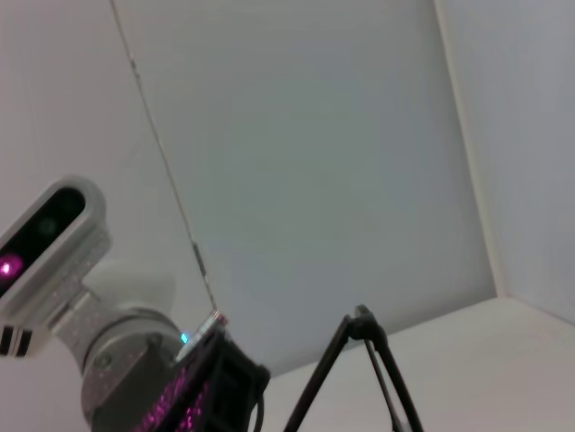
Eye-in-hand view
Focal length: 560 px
Estimate how far from the lens the spot at (220,126) is. (Unit: m) Answer in a sentence.
As far as I can tell, the spot at (220,126) is 0.655 m from the camera.
Distance of the spot at (498,357) from the lens (m)? Answer in a sentence.
From the viewpoint of this photo, the spot at (498,357) is 0.654 m away.
Depth reading at the spot at (509,246) (m)? Answer in a sentence.
The spot at (509,246) sits 0.738 m from the camera.
depth from camera for the spot at (89,29)
(Unit: m) Answer in a sentence.
Measured from the camera, the spot at (89,29) is 0.610 m away.
